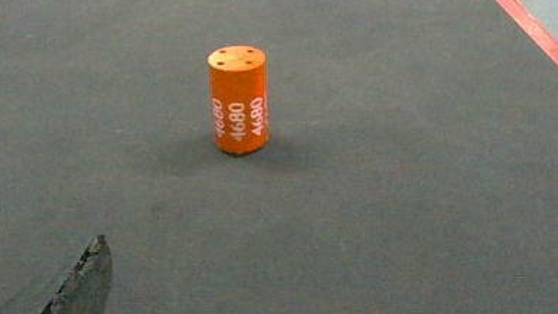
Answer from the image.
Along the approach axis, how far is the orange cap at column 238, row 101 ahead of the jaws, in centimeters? 30.4
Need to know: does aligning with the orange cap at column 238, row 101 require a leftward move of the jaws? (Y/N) Y.
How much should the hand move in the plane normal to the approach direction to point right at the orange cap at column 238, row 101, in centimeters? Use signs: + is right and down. [-5.5, 15.4]
